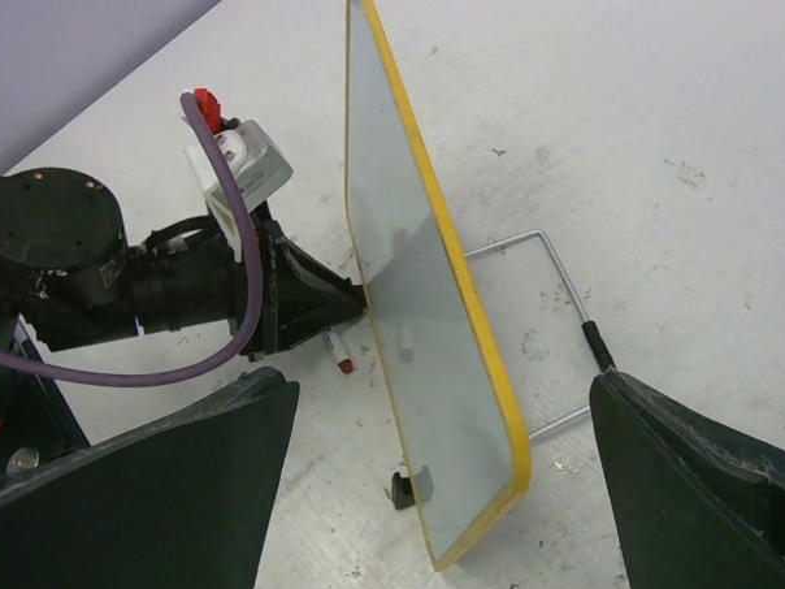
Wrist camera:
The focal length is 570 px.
the yellow strip near (515, 488) sideways correction = 1 inch right
